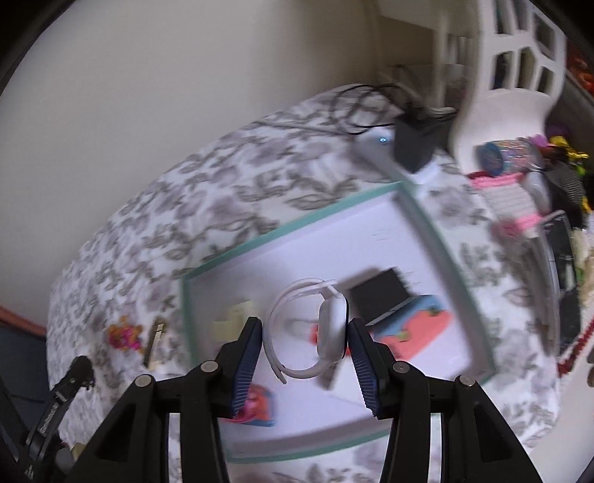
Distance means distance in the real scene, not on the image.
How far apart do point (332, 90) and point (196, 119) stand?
0.966 ft

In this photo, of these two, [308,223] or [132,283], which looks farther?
[132,283]

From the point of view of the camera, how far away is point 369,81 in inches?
17.47

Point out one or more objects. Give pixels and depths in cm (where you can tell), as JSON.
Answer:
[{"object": "cream block", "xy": [238, 317], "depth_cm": 21.9}, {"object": "white lattice chair", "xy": [512, 64]}, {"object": "black box", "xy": [380, 293], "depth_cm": 19.1}, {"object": "white smartwatch", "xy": [331, 328], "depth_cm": 11.6}, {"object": "tray", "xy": [298, 219]}, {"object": "black charger", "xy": [415, 140], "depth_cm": 19.7}]

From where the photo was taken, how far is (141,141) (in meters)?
0.397

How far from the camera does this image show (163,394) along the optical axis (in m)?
0.058

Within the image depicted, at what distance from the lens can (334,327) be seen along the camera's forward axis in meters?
0.116

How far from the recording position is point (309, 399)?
189 millimetres

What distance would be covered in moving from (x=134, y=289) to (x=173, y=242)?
0.374ft

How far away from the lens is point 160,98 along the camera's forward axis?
0.348m

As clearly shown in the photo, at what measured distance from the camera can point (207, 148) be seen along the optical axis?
433 millimetres

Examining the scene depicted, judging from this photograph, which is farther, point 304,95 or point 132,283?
point 304,95

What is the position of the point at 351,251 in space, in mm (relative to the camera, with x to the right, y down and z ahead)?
(59, 11, 247)

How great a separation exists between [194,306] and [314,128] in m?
0.336

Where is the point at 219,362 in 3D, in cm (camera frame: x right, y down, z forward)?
(-3.0, 4.6, 7.6)

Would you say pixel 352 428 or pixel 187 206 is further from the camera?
pixel 187 206

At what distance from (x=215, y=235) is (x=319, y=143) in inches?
8.27

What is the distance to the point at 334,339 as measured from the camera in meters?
0.114
